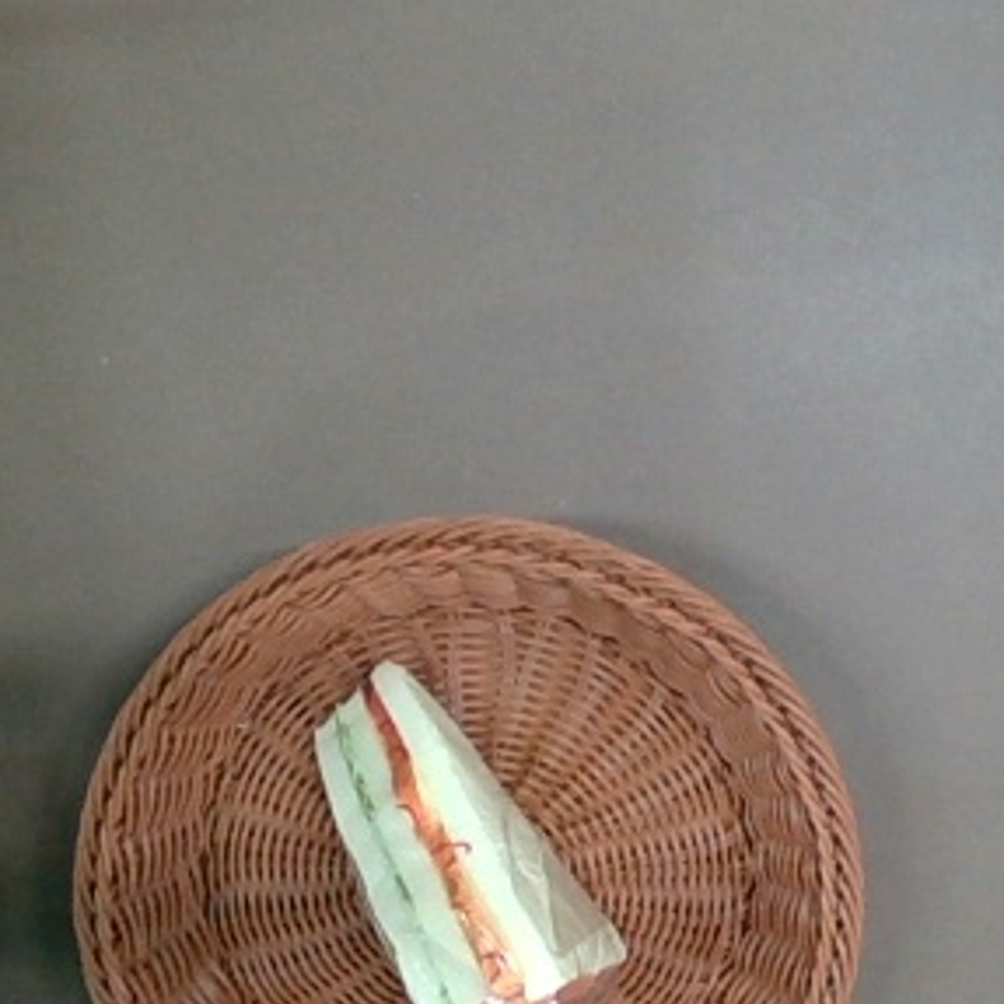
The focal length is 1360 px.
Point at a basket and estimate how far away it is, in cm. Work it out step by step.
Pixel: (634, 715)
Edge pixels: (78, 890), (862, 890)
Size in pixels = 862 - 78 = 784 px
Physical size ≈ 29.1 cm
Depth = focal length · physical size / size in pixels = 1360 · 29.1 / 784 = 50.5 cm
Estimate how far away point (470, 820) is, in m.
0.465
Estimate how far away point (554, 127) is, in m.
0.506
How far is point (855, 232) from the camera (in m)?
0.515
